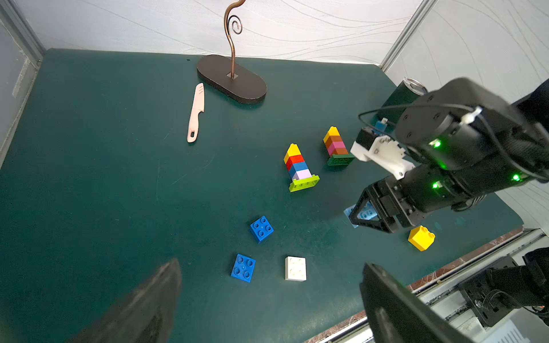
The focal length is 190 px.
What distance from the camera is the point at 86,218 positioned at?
0.31 m

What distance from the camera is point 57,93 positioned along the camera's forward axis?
16.54 inches

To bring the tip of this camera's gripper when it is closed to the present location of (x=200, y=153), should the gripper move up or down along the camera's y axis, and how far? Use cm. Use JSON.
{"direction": "up", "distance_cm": 7.6}

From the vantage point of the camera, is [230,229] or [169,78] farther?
[169,78]

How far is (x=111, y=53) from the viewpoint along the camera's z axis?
0.52m

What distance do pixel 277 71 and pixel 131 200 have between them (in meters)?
0.54

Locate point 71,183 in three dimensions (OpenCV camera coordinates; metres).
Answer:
(-0.346, 0.028, 0.332)

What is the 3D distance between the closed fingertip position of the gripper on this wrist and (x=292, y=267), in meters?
0.26

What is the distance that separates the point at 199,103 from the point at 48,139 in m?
0.29

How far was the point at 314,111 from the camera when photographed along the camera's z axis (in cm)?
58.0

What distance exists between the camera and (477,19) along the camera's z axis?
58.4 cm

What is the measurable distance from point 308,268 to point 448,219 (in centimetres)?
39.4

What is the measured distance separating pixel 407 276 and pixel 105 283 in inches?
20.30

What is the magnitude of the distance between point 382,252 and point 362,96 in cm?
50.3

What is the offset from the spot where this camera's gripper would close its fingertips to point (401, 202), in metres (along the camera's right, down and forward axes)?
(0.176, -0.005, 0.165)

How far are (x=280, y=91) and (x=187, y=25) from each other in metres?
0.31

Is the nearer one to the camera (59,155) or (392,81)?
(59,155)

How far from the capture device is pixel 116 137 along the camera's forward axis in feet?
1.30

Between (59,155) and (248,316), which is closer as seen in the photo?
(248,316)

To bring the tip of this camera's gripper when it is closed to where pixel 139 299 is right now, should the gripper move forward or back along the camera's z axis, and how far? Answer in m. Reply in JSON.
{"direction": "back", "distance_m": 0.022}

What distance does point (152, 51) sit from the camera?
1.828ft

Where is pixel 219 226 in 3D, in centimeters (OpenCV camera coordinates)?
(-9.5, 10.2, 34.8)

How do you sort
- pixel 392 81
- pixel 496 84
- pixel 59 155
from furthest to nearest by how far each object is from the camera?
pixel 392 81 → pixel 496 84 → pixel 59 155

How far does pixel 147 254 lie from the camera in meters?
0.30

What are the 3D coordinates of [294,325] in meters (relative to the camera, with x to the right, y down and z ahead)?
(0.036, 0.230, 0.297)

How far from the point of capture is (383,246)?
396mm

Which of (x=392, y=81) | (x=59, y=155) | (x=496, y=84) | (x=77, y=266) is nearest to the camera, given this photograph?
(x=77, y=266)
